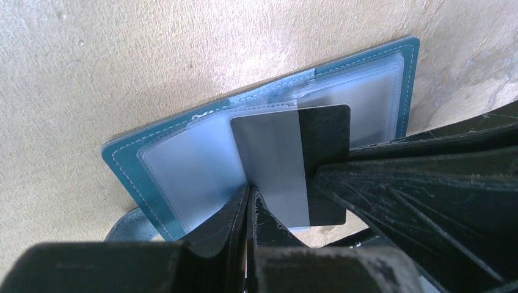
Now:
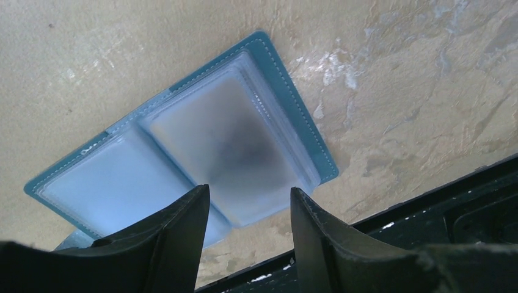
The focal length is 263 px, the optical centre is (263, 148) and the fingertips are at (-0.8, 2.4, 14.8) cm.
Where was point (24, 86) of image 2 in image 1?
[147, 18]
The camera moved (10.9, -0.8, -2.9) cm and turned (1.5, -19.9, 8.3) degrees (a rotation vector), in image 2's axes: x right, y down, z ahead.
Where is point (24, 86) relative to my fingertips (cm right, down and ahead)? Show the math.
Same point in image 1: (147, 18)
Lens distortion: small
Without the rotation = (147, 18) rotated by (-1.5, 19.9, -8.3) degrees = (231, 48)
Shift in x = 231 - 24 = 207 px
Pixels from centre = 231 - 263 = -32 px
Depth = (focal length * move right - pixels from centre * move ahead) / shift = (263 * 10.9 - (-32) * (-2.9)) / 207 = (2866.7 - 92.8) / 207 = 2773.9 / 207 = 13.4 cm
Right of the camera = (x - centre x) * depth / focal length = (24 - 263) * 13.4 / 263 = -12.2 cm
Down from the camera = (y - centre y) * depth / focal length = (86 - 148) * 13.4 / 263 = -3.2 cm
Offset = (right, down, depth) - fingertips = (-12.2, -3.2, 13.4) - (-0.8, 2.4, 14.8) = (-11.4, -5.6, -1.4) cm
Between the fingers? no
